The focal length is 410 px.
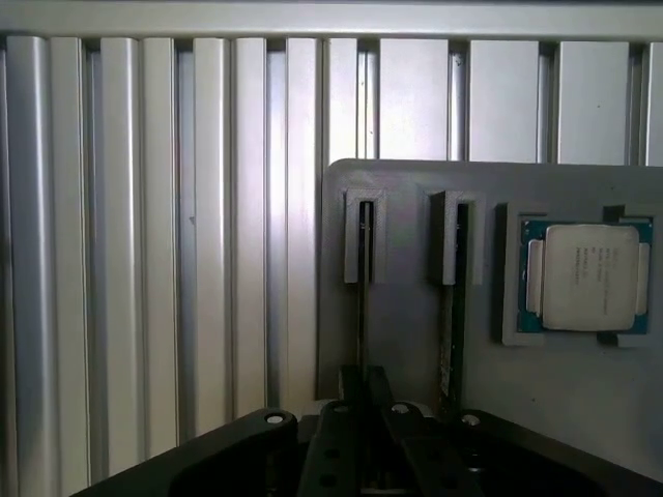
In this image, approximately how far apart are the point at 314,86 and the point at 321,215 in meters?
0.06

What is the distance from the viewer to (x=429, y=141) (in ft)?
0.58

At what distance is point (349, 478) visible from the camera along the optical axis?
76 mm

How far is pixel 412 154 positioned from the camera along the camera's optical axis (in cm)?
17.8

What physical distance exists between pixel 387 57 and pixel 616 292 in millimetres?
135

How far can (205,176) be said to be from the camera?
17.9cm

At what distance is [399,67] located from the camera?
0.580 ft

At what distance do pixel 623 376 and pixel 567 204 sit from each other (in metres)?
0.08

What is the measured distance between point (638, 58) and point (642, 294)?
0.351 feet

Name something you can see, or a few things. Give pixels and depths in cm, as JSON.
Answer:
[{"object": "grey holder plate", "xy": [406, 342], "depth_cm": 17.3}, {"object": "ram", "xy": [365, 311], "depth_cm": 16.1}]

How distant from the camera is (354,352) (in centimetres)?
17.4

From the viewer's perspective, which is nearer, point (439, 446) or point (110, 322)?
point (439, 446)

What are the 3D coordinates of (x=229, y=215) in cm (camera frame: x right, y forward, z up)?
(-4.5, 18.1, 1.7)

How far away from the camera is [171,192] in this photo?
179mm

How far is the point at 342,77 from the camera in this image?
177 millimetres

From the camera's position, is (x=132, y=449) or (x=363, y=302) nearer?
(x=363, y=302)

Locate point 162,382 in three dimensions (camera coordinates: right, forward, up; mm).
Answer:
(-76, 182, -58)
